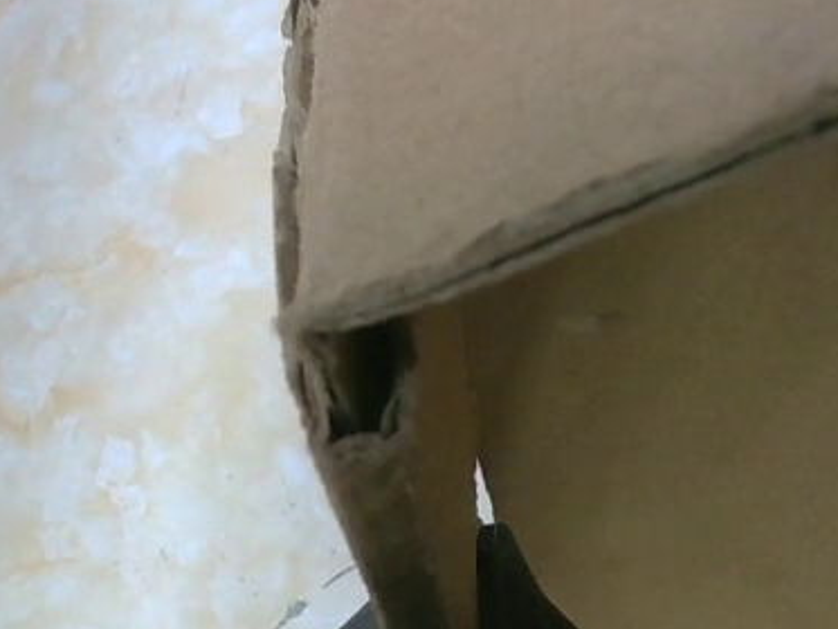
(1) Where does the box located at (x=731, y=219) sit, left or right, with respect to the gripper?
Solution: right
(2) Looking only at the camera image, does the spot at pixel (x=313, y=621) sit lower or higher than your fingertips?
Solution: Lower
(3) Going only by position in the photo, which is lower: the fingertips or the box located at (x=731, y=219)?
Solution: The fingertips
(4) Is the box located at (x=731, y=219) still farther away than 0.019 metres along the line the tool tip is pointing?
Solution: Yes
